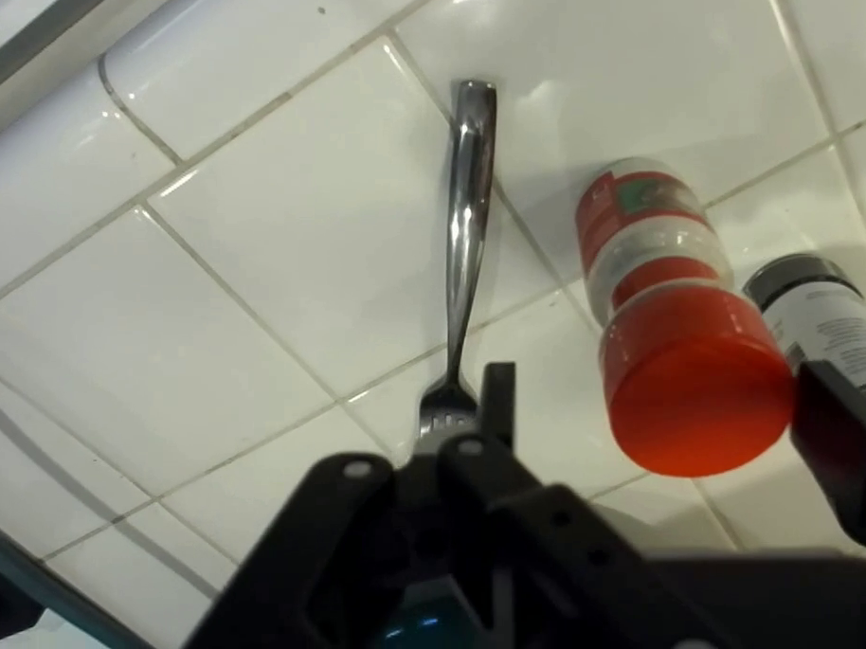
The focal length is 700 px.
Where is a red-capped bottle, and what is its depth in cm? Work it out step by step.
Location: (678, 317)
Edge pixels: (602, 329), (753, 303)
Span in pixels = sqrt((753 - 602)^2 + (329 - 303)^2) = 153 px
Real span ≈ 3.6 cm
Depth = focal length * real span / span in pixels = 700 * 3.6 / 153 = 16.5 cm
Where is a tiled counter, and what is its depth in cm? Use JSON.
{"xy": [223, 289], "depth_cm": 26.8}
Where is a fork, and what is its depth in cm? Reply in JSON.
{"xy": [471, 213], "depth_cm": 24.5}
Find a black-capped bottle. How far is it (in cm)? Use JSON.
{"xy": [836, 332], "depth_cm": 22.5}
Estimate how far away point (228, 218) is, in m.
0.252
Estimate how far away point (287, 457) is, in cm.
31.4
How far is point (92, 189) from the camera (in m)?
0.245
